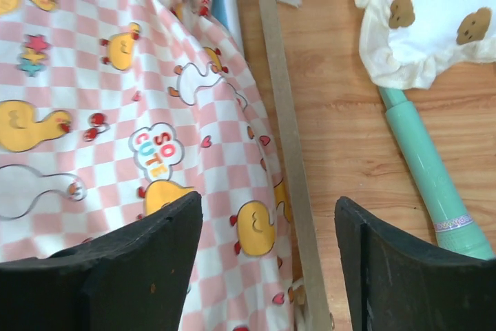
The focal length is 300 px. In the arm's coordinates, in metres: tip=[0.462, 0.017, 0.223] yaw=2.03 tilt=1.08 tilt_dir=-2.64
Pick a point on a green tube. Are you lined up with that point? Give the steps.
Green tube: pixel (431, 179)
Where the gripper would land, going straight down: (292, 213)
Error right in the picture ≈ 0.146 m
Error up in the picture ≈ 0.032 m
Picture right, in the arm's axes = (cos(yaw), sin(yaw)) = (cos(2.03), sin(2.03)) = (-0.443, 0.896)
Picture up, in the arm's axes = (-sin(yaw), cos(yaw)) = (-0.896, -0.443)
Move = error right · picture right + error up · picture up = 0.146 · (-0.443, 0.896) + 0.032 · (-0.896, -0.443) = (-0.093, 0.117) m
New position = tip + move = (0.462, 0.017) + (-0.093, 0.117) = (0.369, 0.134) m
Length of the move = √((-0.093)² + 0.117²) = 0.149 m
Lined up (within 0.02 m)? 0.149 ≥ 0.02, so no
